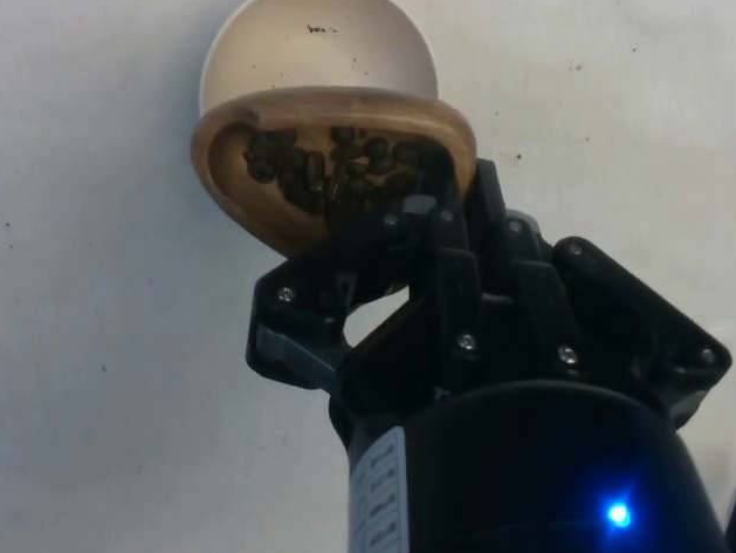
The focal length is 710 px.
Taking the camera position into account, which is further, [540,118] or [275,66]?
[540,118]

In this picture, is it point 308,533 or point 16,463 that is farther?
point 308,533

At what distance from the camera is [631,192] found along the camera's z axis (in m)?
0.464

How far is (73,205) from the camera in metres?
0.406

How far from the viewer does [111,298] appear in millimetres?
435

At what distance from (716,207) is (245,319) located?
32.2 centimetres

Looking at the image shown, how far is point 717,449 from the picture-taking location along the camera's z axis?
1.889 feet

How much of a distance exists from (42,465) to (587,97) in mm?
424

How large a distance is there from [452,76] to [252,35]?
11.6 centimetres

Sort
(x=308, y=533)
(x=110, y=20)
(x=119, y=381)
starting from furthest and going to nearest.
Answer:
(x=308, y=533)
(x=119, y=381)
(x=110, y=20)

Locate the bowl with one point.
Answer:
(320, 45)

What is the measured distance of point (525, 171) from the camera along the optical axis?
1.460ft

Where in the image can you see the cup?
(334,172)

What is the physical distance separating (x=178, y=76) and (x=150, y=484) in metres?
0.285

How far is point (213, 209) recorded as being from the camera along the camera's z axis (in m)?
0.421

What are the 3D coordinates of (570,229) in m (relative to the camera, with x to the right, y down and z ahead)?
(0.133, -0.031, 0.469)

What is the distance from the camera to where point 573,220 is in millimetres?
466

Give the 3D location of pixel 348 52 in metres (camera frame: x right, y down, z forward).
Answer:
(-0.011, -0.122, 0.391)

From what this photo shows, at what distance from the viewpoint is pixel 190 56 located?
1.252ft
